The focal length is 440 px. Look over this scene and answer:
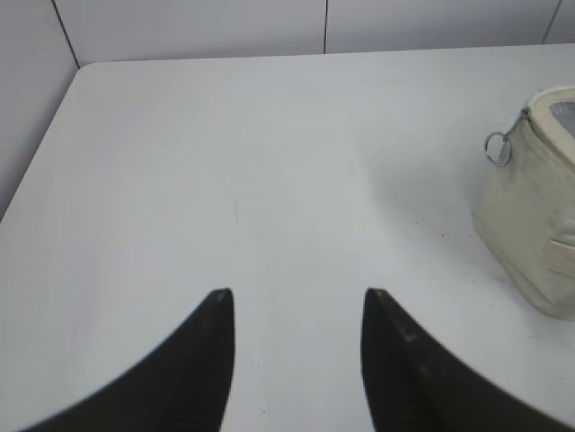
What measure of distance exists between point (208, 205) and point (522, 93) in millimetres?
461

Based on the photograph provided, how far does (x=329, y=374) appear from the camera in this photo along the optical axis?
0.35 m

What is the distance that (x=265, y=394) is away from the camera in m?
0.34

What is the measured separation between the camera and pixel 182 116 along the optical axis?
589 millimetres

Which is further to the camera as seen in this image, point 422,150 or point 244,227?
point 422,150

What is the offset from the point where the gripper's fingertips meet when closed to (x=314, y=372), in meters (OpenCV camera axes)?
(0.018, 0.100, 0.233)

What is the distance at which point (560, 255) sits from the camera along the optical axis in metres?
0.34

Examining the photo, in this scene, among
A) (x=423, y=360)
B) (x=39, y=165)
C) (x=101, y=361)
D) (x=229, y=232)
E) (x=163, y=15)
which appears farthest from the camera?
(x=163, y=15)

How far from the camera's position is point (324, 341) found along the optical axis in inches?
14.57

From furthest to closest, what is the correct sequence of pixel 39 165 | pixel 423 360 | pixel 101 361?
pixel 39 165
pixel 101 361
pixel 423 360

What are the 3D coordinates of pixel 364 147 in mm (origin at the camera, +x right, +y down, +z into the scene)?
(94, -66, 543)

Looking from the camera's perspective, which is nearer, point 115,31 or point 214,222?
point 214,222

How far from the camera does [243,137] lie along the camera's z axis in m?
0.56

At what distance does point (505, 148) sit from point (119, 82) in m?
0.52

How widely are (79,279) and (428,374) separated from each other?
15.89 inches

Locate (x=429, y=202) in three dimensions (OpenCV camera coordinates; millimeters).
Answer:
(153, 1, 480)

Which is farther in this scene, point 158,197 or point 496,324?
point 158,197

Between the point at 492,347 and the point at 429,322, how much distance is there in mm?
52

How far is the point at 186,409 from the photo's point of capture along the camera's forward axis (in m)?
0.07

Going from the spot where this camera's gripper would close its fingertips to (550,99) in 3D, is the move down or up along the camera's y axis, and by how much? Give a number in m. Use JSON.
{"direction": "up", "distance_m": 0.118}

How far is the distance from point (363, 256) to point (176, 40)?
47.8cm

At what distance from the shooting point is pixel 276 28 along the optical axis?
70.4cm

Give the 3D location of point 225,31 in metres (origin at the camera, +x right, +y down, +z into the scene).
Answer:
(-0.098, -0.266, 0.700)

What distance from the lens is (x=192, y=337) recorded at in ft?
0.30

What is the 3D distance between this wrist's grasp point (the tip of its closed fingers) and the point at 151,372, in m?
0.05

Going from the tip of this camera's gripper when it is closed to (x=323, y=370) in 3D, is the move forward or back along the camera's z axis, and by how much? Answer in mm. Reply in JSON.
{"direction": "forward", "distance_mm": 234}

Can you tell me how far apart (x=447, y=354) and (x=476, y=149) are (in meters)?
0.50
